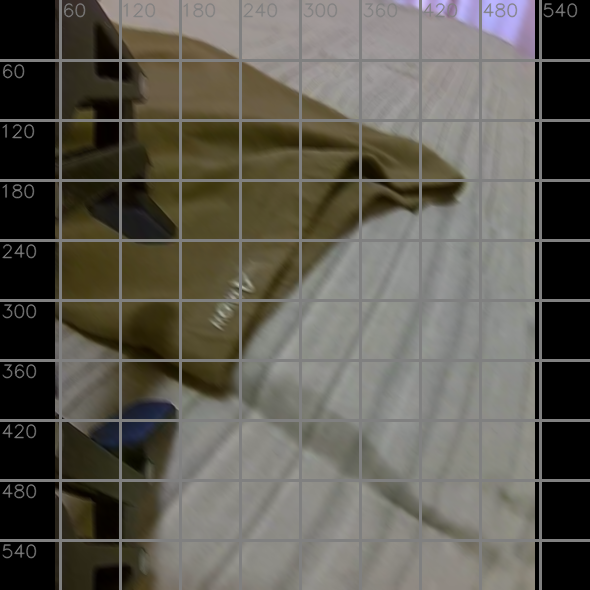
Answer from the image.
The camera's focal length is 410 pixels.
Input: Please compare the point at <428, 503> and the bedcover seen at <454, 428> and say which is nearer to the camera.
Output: the point at <428, 503>
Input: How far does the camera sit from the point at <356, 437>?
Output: 6.8 in
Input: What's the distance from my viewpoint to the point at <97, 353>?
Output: 7.0 in
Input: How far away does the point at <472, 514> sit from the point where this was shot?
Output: 6.3 in
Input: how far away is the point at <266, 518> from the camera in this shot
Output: 5.7 in
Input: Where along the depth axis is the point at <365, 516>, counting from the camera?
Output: 6.0 in
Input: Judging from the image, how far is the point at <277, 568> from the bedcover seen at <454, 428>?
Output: 4.3 in
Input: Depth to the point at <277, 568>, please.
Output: 5.2 in
